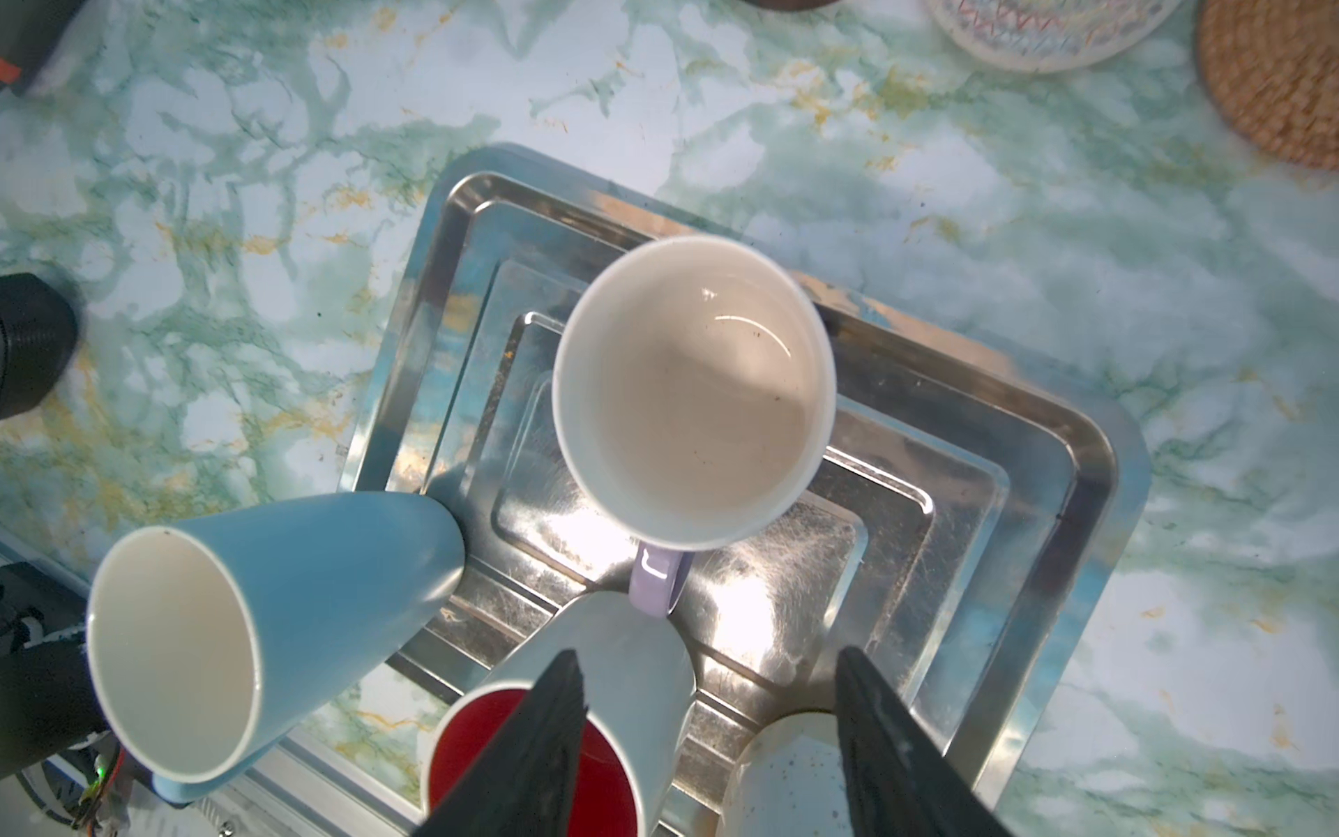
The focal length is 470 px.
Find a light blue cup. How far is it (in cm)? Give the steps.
Pixel: (248, 608)
Opposite edges: (197, 518), (336, 695)
Span in pixels = sqrt((336 - 197)**2 + (695 - 518)**2) = 225 px
True span ~ 7.7 cm
Depth = focal length * true span / span in pixels = 470 * 7.7 / 225 = 16.1 cm
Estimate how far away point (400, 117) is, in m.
0.257
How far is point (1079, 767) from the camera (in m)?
0.199
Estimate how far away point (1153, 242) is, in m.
0.189
